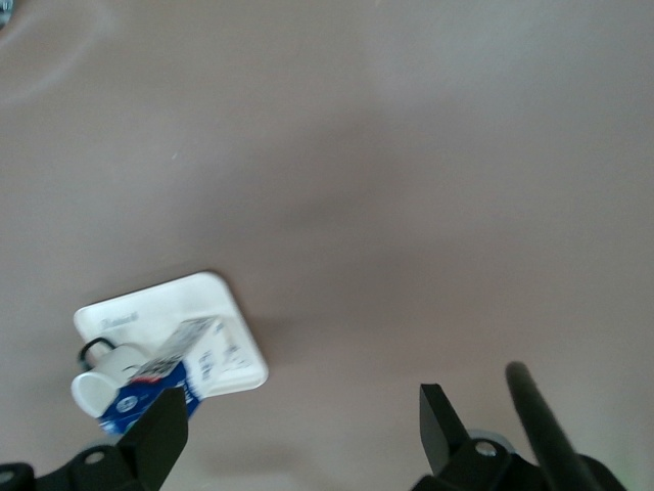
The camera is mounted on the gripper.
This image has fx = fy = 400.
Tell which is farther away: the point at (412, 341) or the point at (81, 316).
the point at (81, 316)
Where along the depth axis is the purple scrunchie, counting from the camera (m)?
I don't see a purple scrunchie.
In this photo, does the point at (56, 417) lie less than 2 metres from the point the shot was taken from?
yep
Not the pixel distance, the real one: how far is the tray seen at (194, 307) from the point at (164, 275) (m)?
0.070 metres
